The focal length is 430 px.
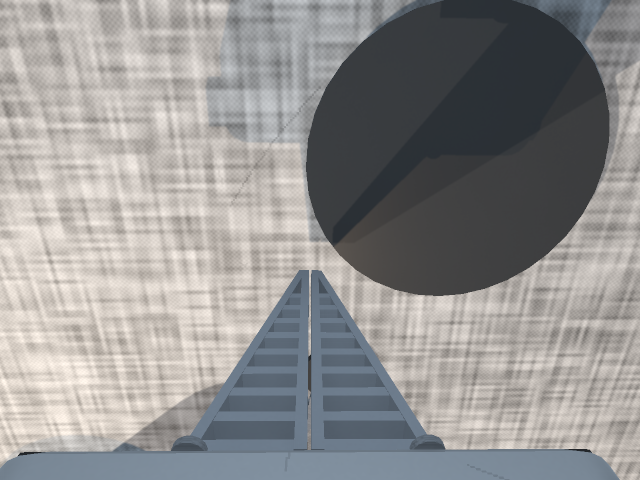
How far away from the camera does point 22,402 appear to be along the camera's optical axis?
0.557 ft

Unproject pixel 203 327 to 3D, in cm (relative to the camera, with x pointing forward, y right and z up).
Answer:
(15.6, -4.2, -3.2)

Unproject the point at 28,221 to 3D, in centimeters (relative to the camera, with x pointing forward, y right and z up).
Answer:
(13.8, -9.4, 0.6)

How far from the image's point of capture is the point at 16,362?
6.36 inches

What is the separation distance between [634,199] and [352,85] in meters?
0.099

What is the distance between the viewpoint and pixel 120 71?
0.120 m

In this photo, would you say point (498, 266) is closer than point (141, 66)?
No

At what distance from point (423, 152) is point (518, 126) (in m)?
0.028

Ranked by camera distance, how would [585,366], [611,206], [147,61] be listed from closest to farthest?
1. [147,61]
2. [611,206]
3. [585,366]

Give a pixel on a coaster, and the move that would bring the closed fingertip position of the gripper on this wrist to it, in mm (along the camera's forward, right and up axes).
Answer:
[457, 146], offset (-5, 44, 39)

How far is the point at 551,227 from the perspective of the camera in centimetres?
13.8

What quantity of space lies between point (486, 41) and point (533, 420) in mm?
150

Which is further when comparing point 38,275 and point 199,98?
point 38,275

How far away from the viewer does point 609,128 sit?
0.424 ft

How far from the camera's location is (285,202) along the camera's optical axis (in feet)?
0.450

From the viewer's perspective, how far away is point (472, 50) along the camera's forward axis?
0.116m

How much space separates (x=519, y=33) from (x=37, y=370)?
0.649 feet

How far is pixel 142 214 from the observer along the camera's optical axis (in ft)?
0.453
